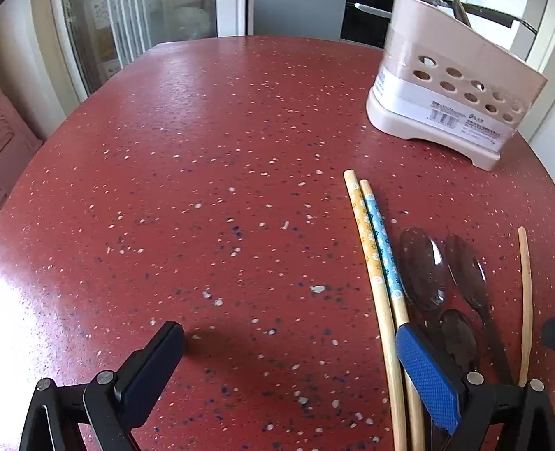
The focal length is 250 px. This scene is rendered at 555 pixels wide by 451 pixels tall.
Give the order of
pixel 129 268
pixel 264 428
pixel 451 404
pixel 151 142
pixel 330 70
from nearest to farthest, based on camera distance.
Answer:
pixel 451 404, pixel 264 428, pixel 129 268, pixel 151 142, pixel 330 70

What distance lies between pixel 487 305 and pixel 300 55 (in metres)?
0.405

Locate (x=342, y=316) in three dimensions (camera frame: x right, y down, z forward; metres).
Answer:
(0.032, 0.045, 0.118)

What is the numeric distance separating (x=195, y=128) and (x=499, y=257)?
0.903ft

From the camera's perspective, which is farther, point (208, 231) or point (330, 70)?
point (330, 70)

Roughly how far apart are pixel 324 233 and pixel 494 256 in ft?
0.453

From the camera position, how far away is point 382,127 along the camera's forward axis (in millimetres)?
210

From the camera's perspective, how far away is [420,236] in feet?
0.456

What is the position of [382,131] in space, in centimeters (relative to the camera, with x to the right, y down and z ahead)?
(9.7, -9.1, 21.4)

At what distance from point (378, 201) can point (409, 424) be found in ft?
0.454

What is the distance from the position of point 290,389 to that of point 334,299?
50mm

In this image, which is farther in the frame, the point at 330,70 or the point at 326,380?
the point at 330,70

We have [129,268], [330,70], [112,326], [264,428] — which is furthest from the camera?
[330,70]

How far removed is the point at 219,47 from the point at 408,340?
50.0cm

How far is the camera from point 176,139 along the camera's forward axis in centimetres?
19.9

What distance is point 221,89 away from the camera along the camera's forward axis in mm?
254

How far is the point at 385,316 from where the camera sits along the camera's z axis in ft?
0.372

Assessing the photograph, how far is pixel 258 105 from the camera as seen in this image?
0.231 meters

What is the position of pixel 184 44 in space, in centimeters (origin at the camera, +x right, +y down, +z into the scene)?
(-19.7, -38.4, 40.8)

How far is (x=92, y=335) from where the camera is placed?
106 millimetres

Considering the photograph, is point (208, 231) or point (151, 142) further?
point (151, 142)

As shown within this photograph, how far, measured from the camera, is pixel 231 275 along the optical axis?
130 mm

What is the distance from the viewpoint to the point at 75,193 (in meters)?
0.168
